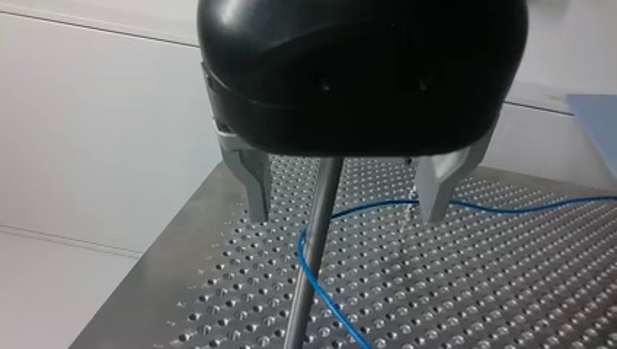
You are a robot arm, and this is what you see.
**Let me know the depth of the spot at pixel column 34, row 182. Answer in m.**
About 1.344 m.

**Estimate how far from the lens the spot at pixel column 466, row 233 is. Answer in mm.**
About 490 mm.

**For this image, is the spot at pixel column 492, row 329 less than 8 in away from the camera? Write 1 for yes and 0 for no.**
0

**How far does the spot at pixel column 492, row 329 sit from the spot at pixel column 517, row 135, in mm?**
About 935 mm.

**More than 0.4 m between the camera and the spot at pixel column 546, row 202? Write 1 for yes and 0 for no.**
1

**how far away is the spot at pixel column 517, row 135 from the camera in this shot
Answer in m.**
About 1.161 m.

